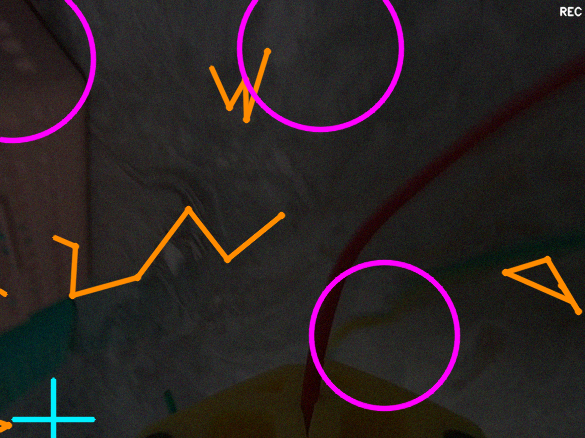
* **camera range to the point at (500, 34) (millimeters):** 72
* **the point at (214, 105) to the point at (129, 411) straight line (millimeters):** 370
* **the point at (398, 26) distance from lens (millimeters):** 85
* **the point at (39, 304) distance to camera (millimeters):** 307
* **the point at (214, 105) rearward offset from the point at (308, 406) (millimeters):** 68
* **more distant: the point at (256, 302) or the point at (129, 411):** point at (129, 411)
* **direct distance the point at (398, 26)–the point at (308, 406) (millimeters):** 73
